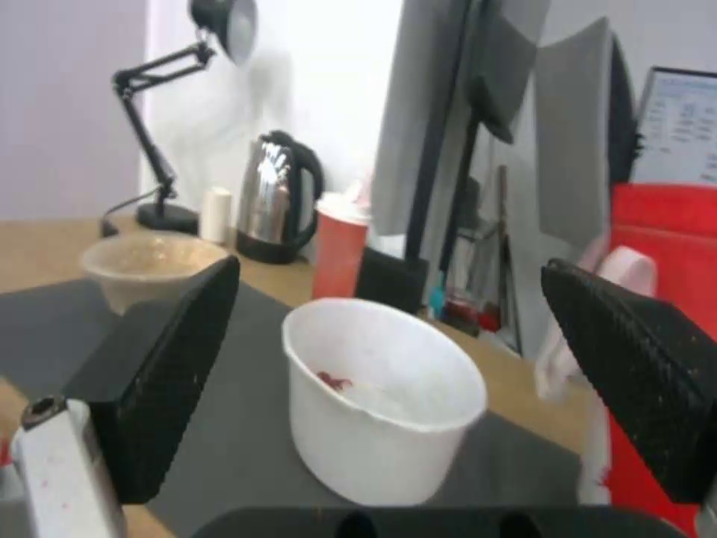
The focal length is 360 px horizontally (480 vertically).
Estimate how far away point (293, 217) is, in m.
0.91
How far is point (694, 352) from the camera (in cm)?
7.8
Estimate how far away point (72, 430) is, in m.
0.06
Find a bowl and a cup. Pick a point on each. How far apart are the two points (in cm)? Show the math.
Bowl: pixel (387, 397), depth ≈ 51.7 cm
Cup: pixel (344, 219), depth ≈ 52.1 cm
Offset across the image ≈ 19.9 cm
Depth offset = 52.1 - 51.7 = 0.4 cm
Straight-line distance = sqrt(offset across the image^2 + depth offset^2) = sqrt(19.9^2 + 0.4^2) = 19.9 cm
